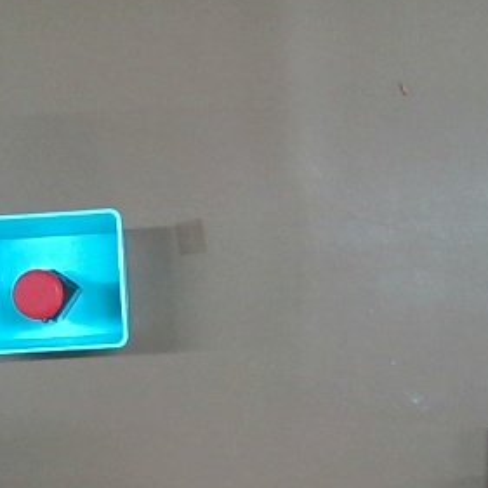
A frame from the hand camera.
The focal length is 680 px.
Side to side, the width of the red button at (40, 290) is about 3.9 cm.
